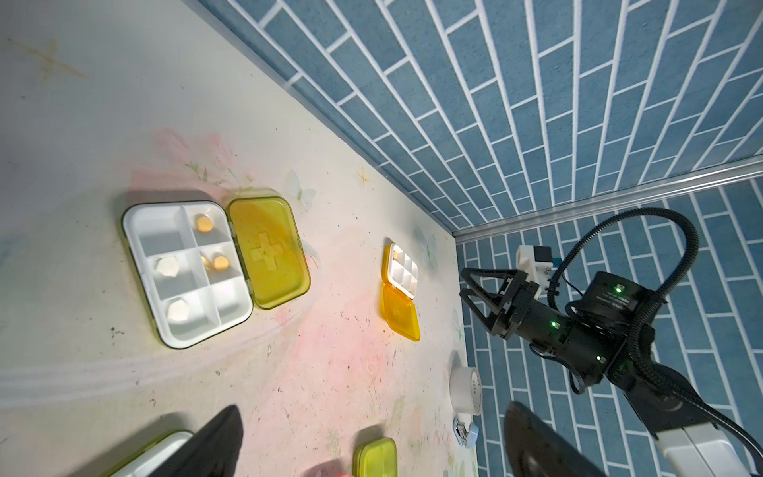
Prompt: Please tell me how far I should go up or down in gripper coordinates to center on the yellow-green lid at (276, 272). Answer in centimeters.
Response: 4.9 down

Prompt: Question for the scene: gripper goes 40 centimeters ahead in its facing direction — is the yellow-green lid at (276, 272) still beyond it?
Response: no

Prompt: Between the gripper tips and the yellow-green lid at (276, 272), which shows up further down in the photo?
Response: the gripper tips

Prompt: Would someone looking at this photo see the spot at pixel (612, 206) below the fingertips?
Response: no

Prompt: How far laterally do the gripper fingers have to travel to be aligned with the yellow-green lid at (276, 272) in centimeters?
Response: 9.7 left

